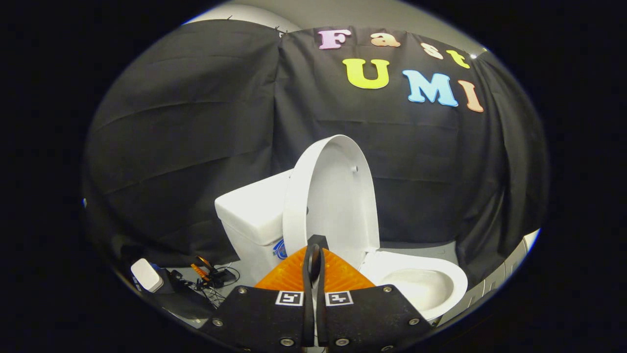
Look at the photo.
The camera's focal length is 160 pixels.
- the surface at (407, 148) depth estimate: 922 mm.
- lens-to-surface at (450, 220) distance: 894 mm.
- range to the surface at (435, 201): 912 mm.
